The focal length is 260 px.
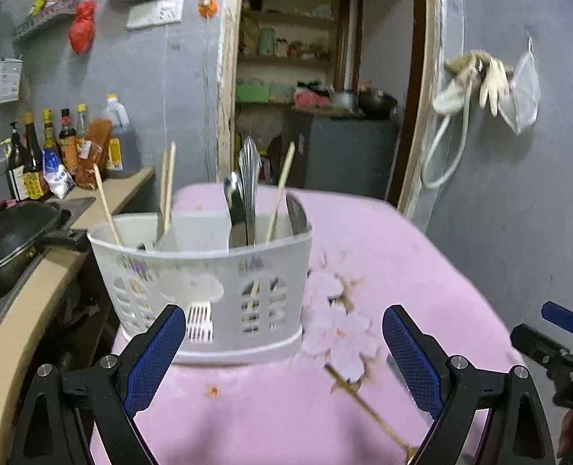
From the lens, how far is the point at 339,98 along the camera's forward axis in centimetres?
132.6

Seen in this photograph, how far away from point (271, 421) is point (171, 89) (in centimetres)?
79.7

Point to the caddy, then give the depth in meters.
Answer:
(201, 285), 0.169 meters

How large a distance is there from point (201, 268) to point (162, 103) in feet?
2.28

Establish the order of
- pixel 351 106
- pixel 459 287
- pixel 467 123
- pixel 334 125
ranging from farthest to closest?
pixel 351 106, pixel 334 125, pixel 467 123, pixel 459 287

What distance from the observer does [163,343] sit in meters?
0.08

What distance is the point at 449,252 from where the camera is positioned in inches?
34.00

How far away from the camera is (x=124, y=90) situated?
572 millimetres

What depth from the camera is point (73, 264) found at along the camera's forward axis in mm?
304

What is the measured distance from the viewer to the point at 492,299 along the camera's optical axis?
0.63 metres

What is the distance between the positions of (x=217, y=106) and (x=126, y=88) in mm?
301

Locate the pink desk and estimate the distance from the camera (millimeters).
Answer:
(263, 427), 166 millimeters

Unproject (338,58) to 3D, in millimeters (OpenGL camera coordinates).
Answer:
(412, 1363, -1634)

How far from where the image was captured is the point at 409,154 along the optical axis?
90.7 cm

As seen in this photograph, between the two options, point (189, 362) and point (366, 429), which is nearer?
point (366, 429)

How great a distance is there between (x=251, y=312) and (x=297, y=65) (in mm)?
2095

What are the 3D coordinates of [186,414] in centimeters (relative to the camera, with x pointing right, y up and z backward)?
(-8.5, -15.5, -16.6)

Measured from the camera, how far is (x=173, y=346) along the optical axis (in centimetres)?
9.1

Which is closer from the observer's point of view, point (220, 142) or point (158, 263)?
point (158, 263)
